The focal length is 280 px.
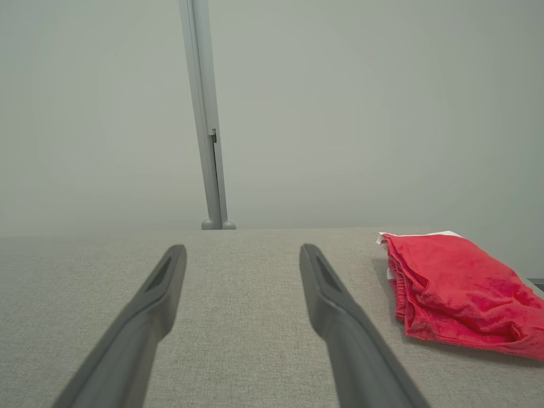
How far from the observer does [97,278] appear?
14.11 inches

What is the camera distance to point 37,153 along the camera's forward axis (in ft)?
2.43

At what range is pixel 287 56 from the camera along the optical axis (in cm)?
65.2

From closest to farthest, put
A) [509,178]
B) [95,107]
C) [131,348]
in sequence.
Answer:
1. [131,348]
2. [95,107]
3. [509,178]

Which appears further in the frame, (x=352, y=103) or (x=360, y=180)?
(x=360, y=180)

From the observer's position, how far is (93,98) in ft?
2.27

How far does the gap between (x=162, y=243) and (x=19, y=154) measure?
65.5 cm

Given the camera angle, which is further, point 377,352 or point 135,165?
point 135,165

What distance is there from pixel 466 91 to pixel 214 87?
1.846ft

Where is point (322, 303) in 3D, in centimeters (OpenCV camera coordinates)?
(1.4, 2.9, 8.1)

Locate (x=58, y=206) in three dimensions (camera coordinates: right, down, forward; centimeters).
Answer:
(-67.2, 0.5, 80.8)

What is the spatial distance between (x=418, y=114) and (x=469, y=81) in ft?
0.38

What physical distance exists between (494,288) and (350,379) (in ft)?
1.11

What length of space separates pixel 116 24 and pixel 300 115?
475mm

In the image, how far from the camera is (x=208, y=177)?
2.568 ft

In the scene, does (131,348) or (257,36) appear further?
(257,36)

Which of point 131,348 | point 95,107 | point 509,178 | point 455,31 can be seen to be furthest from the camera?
point 509,178

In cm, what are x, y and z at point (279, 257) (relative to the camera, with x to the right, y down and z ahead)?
(1.0, 7.9, 41.3)

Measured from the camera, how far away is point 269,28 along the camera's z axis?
2.069 ft

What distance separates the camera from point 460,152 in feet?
2.40

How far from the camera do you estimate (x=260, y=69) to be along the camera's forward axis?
66.1 centimetres

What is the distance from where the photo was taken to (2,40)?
629 millimetres

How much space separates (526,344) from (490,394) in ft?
0.18
